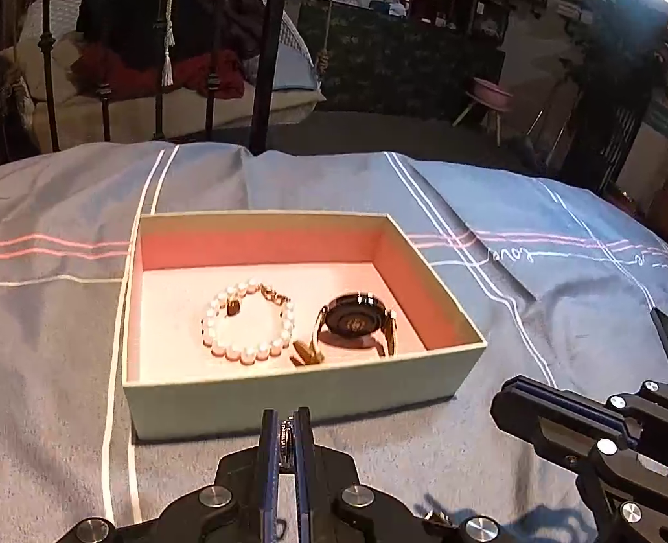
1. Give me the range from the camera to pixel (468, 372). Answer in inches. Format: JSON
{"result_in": 9.1}
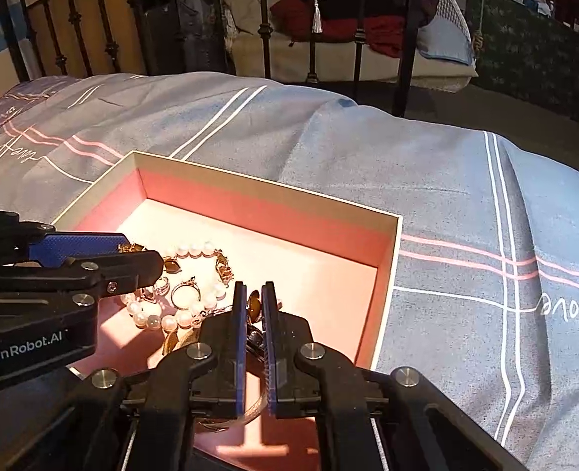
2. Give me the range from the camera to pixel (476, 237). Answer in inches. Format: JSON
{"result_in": 8.5}
